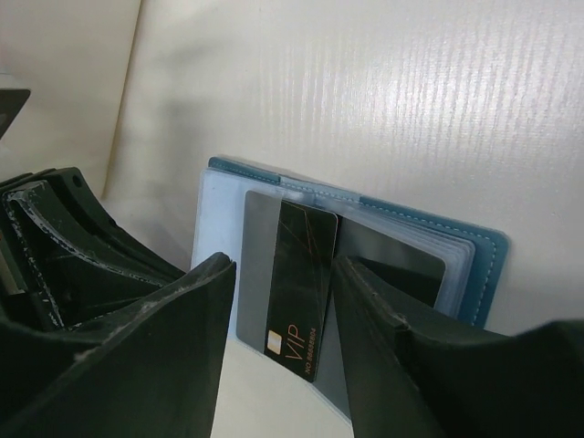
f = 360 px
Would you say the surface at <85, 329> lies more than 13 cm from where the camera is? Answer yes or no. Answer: no
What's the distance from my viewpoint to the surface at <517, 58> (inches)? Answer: 4.5 in
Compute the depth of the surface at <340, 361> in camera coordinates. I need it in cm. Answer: 15.9 cm
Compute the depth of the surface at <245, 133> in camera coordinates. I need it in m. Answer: 0.197 m
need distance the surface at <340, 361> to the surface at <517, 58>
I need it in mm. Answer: 134 mm
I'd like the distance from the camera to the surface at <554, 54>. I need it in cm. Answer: 10.7 cm
